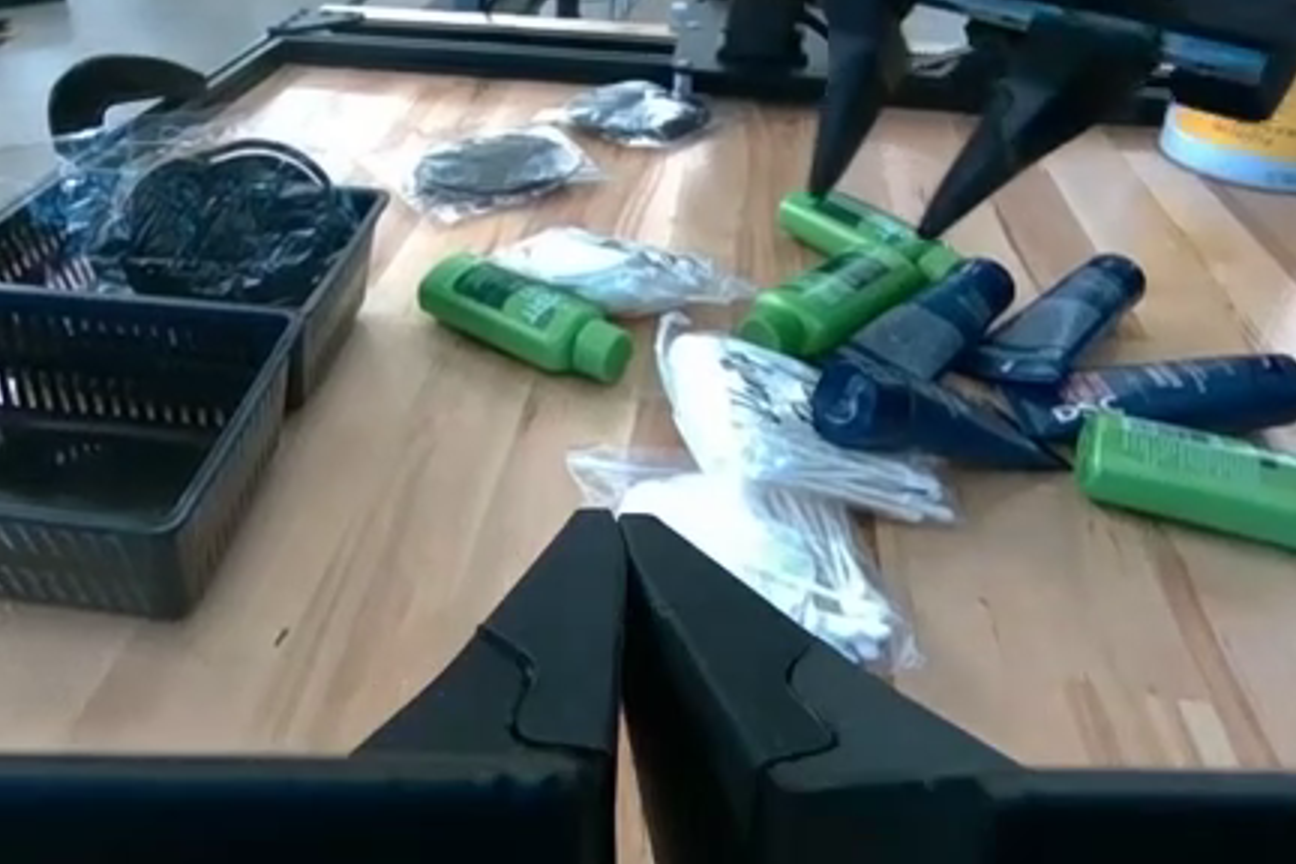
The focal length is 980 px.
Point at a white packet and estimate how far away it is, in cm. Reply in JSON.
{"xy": [631, 277], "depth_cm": 44.0}
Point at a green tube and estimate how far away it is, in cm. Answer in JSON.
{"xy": [1171, 472], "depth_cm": 33.3}
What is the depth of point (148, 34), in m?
4.190
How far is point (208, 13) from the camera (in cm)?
444.1
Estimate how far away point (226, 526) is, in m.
0.320
